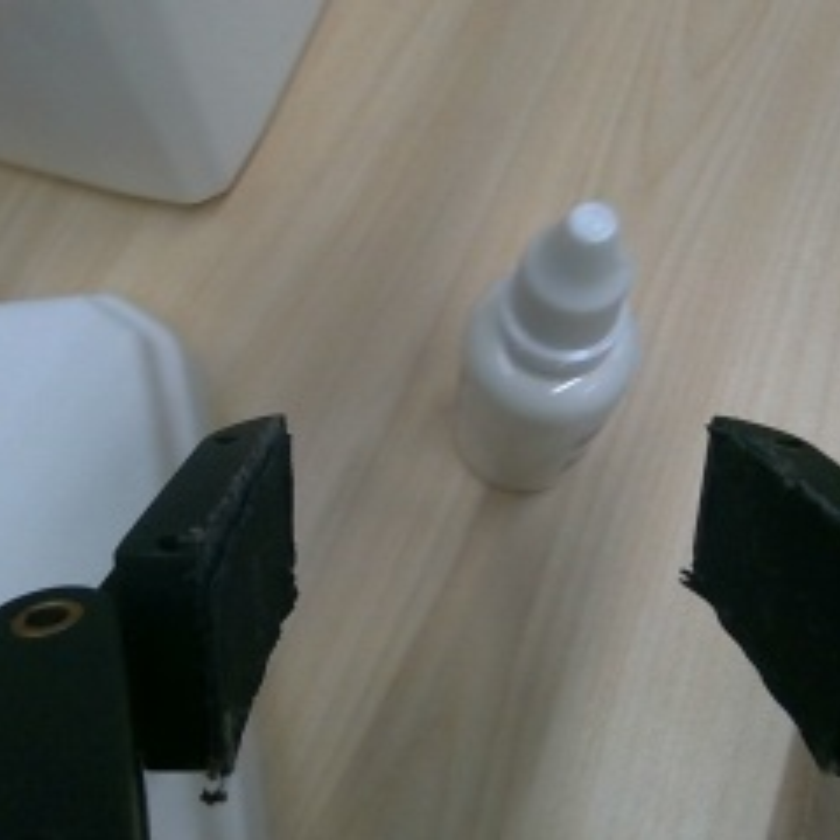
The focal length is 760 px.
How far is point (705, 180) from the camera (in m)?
0.20
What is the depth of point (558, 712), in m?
0.16
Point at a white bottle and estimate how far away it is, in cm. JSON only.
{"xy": [551, 355], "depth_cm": 11.8}
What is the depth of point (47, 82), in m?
0.16
